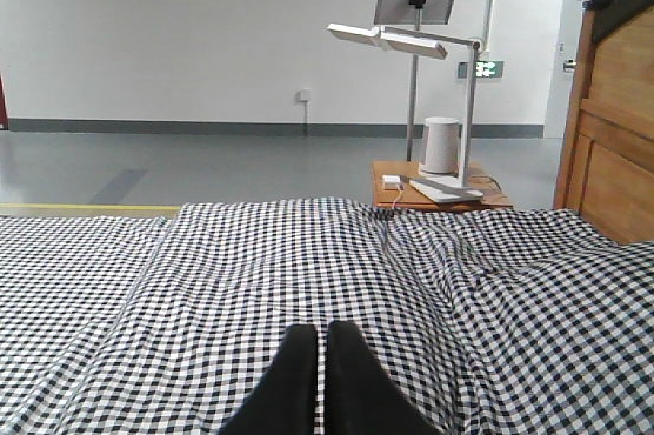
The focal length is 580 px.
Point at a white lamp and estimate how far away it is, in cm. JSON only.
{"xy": [404, 39], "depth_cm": 150.3}
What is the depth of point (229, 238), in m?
1.259
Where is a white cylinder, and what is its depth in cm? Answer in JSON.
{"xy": [441, 145], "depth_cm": 188.5}
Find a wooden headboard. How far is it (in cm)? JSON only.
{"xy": [633, 122], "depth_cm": 122.4}
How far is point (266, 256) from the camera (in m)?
1.154
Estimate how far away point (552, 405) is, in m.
0.742
